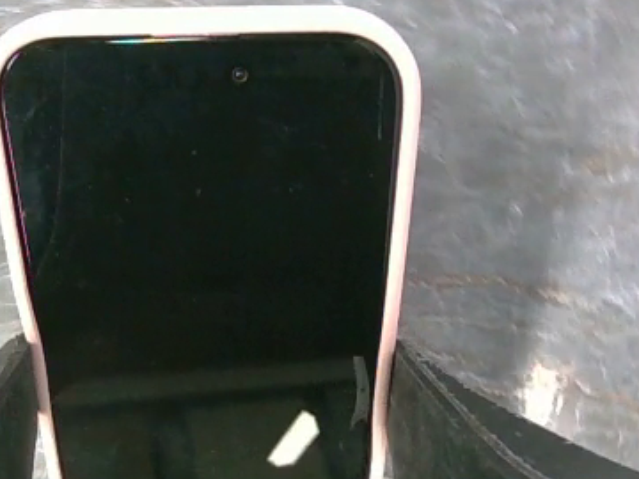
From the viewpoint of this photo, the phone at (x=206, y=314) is 13.4 cm away.
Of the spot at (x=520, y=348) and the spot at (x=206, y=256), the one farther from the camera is the spot at (x=520, y=348).
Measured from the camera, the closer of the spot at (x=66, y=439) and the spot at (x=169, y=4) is the spot at (x=66, y=439).
